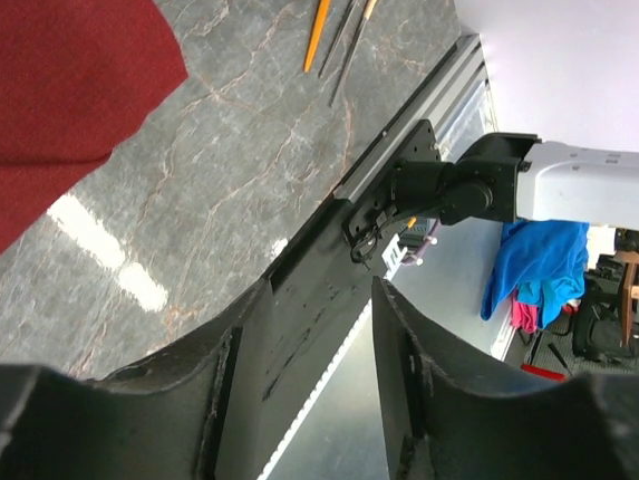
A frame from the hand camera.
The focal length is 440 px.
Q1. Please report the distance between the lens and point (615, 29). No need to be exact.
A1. Approx. 54 cm

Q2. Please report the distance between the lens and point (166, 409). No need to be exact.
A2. Approx. 5 cm

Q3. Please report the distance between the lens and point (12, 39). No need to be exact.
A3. Approx. 20 cm

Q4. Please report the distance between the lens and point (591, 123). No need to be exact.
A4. Approx. 65 cm

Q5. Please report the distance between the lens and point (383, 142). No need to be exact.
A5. Approx. 48 cm

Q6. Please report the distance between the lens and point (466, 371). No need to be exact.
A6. Approx. 8 cm

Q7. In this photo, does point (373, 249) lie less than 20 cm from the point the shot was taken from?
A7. No

